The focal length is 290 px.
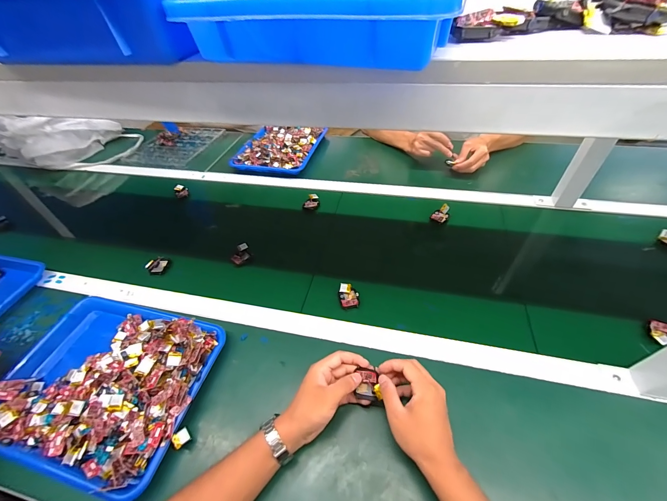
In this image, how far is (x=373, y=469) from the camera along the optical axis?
1.257 feet

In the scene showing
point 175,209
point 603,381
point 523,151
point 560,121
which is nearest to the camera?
point 560,121

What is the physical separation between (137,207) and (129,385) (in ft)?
4.29

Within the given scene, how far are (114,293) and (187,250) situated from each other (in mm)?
1289

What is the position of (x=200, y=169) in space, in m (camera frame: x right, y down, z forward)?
(-0.410, -0.249, 0.899)

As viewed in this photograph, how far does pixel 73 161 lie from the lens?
39.37 inches

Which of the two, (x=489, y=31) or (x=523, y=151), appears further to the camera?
(x=523, y=151)

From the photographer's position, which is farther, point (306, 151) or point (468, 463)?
point (306, 151)

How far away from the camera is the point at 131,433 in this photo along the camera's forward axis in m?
0.39

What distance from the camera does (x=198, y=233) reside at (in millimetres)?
1746

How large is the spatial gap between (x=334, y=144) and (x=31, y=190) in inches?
47.28

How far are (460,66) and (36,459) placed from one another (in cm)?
67.6

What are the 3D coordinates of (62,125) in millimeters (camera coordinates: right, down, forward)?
(-882, -406, 947)

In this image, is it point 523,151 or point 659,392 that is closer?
point 659,392

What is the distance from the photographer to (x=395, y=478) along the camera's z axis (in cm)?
37.4

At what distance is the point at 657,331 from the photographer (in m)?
0.47

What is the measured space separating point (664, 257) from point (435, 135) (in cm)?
55.4

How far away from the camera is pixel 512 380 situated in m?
0.45

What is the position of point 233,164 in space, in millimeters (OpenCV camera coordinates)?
(-298, -258, 872)

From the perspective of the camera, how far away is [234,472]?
1.131 feet

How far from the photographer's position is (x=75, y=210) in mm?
1266

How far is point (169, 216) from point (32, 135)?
70.0cm

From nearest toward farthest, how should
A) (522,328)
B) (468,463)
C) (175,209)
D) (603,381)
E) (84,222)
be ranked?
(468,463)
(603,381)
(522,328)
(84,222)
(175,209)
